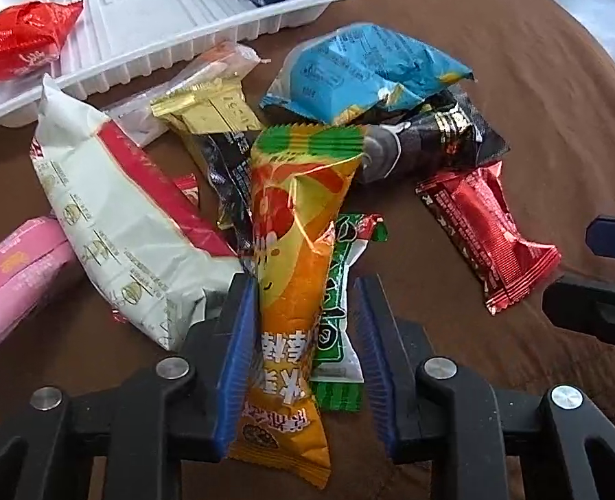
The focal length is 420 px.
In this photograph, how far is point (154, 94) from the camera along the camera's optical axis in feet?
0.753

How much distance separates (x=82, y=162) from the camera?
0.163 m

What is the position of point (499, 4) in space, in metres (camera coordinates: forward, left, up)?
(0.299, -0.172, 0.209)

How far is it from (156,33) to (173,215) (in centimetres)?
20.2

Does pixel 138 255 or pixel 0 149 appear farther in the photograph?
pixel 0 149

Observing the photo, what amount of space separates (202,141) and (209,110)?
0.103 ft

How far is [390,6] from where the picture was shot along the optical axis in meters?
0.293

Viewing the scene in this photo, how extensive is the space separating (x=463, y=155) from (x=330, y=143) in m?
0.100

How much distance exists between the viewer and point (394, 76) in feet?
0.642

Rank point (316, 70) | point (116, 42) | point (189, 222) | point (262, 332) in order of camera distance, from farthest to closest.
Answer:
point (116, 42) → point (316, 70) → point (189, 222) → point (262, 332)

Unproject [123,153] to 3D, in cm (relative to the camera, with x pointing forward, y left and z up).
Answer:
(16.8, 8.0, 3.9)

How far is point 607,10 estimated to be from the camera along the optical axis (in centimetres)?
133.7

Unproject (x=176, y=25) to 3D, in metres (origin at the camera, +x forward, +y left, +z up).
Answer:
(0.276, 0.100, 0.166)

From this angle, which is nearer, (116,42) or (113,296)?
(113,296)

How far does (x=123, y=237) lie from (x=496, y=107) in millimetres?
225

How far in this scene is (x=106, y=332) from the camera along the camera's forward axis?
6.78 inches

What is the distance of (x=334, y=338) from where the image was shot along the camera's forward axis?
15.3 centimetres

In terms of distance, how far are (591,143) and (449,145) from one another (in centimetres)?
12.1

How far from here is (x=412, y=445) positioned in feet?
0.225

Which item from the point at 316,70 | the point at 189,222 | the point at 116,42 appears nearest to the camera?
the point at 189,222

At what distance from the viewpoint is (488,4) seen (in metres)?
0.298

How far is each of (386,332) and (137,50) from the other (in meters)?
0.217

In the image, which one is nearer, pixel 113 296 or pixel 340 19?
pixel 113 296
